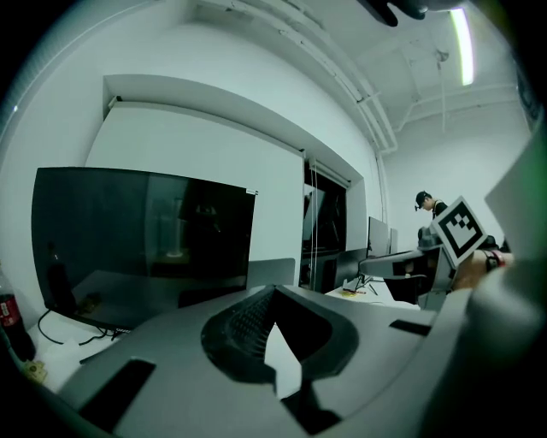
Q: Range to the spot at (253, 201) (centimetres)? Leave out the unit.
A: 30.0
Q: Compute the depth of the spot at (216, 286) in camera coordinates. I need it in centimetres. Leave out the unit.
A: 26.0
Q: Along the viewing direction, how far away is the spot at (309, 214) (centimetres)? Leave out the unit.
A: 109.1
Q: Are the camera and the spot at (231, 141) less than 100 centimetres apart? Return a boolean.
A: True
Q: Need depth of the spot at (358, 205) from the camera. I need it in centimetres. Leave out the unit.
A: 130.5
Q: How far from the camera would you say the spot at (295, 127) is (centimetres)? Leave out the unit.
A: 71.6
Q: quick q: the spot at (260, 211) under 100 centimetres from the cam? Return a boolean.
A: True
